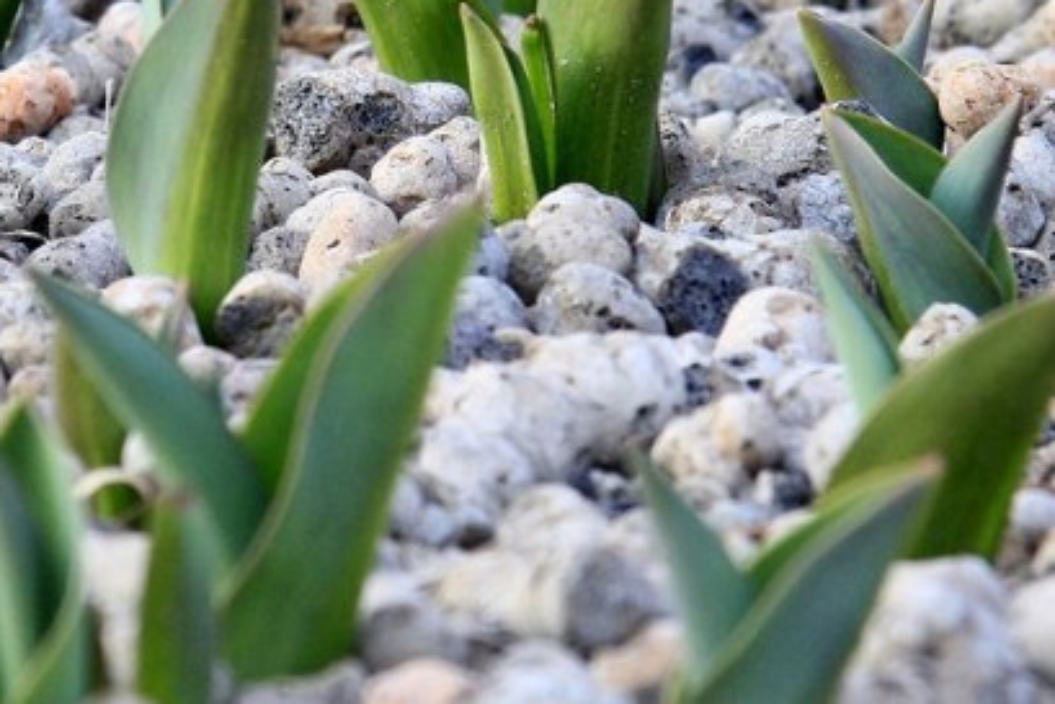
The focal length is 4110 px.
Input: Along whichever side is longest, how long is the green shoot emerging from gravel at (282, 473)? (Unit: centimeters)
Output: 8.0 cm
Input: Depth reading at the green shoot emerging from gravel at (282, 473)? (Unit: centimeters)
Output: 58.9 cm
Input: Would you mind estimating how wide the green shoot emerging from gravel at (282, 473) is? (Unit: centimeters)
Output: 5.7 cm
